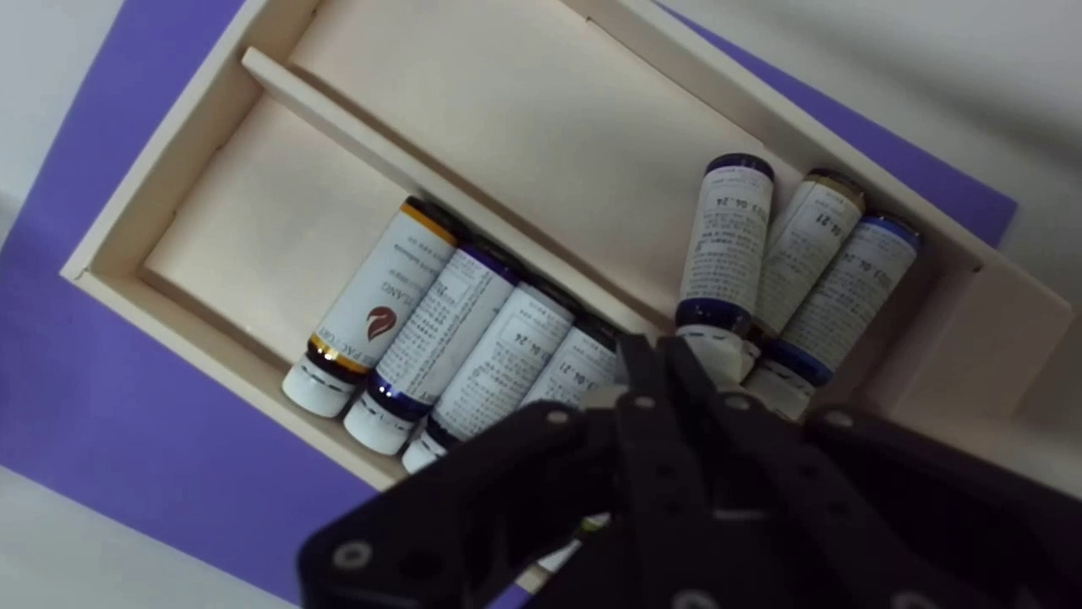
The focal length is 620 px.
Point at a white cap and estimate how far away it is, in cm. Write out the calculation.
Pixel: (317, 392)
Edges: (288, 373), (344, 405)
Size in the image = sqrt((344 - 288)^2 + (405 - 373)^2) = 64 px
Physical size: about 2.1 cm
Distance from the camera = focal length * physical size / size in the image = 620 * 2.1 / 64 = 20.3 cm
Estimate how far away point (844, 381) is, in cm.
23.3
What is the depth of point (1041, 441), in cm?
24.7
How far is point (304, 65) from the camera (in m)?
0.221
